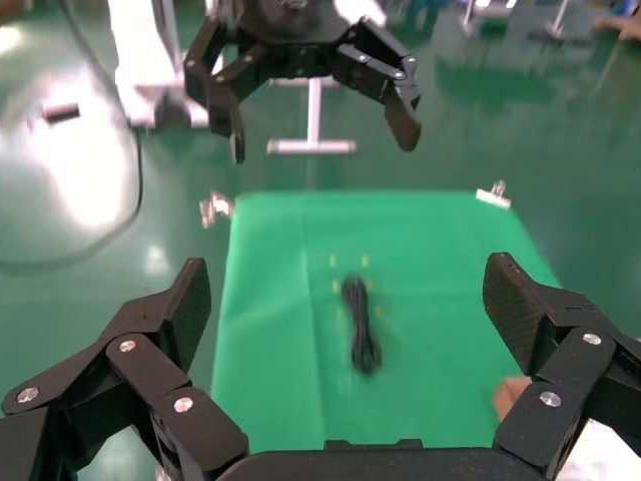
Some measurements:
the spot at pixel 395,237 vs the spot at pixel 313,287 closest: spot at pixel 313,287
measured distance the spot at pixel 529,298 to the spot at pixel 597,459 (meters): 0.578
the spot at pixel 437,415/the spot at pixel 529,298 closer to camera: spot at pixel 529,298
camera-to-spot at pixel 358,386 distance (meters): 0.604
the spot at pixel 251,395 observed depth (meters): 0.580
the spot at pixel 597,459 z distance from camera (meters): 0.544
